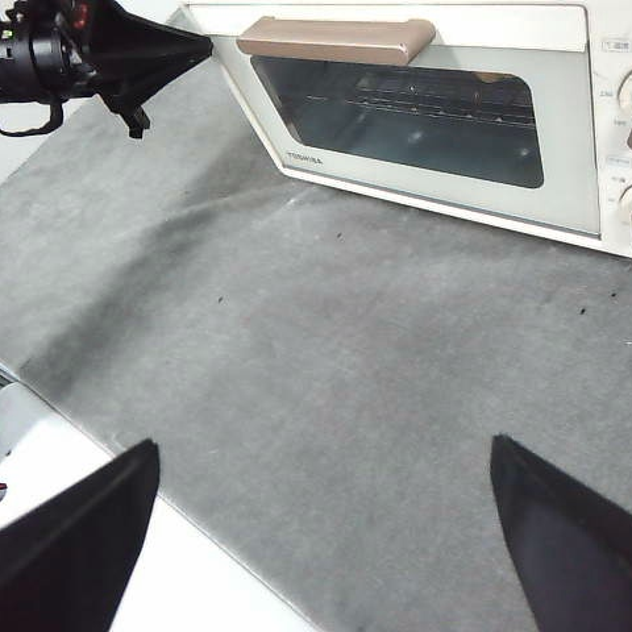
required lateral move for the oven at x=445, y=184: right
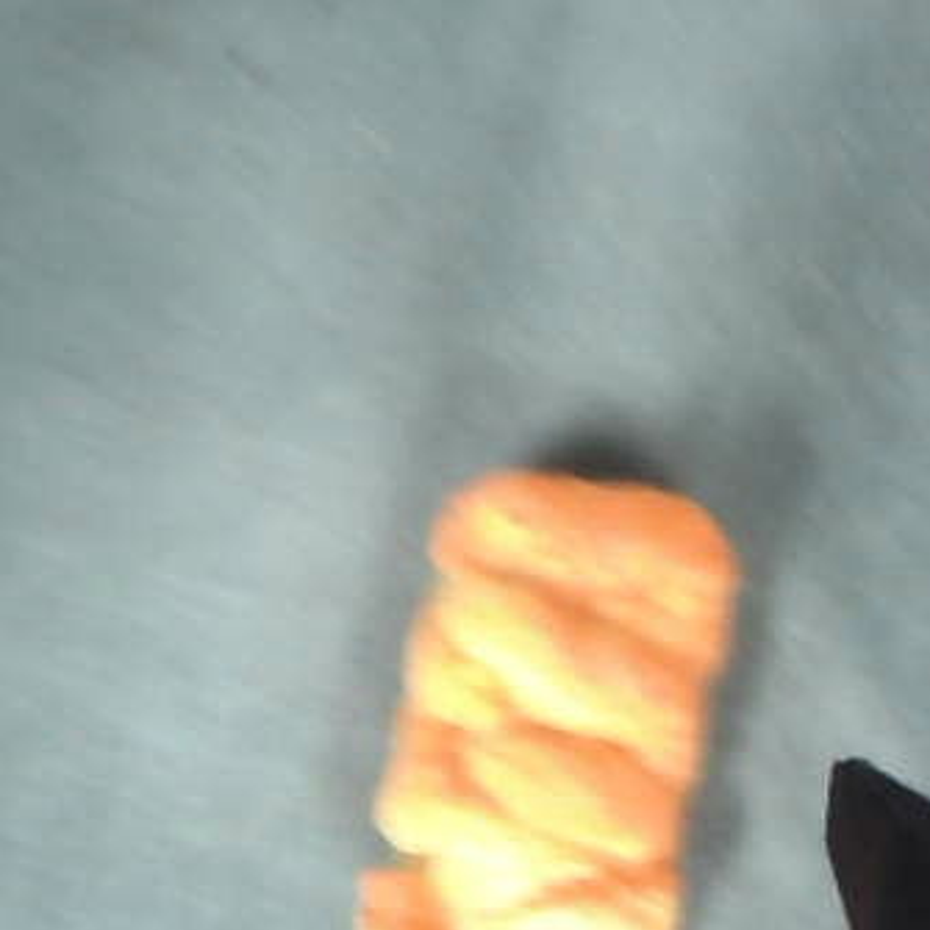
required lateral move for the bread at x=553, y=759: right
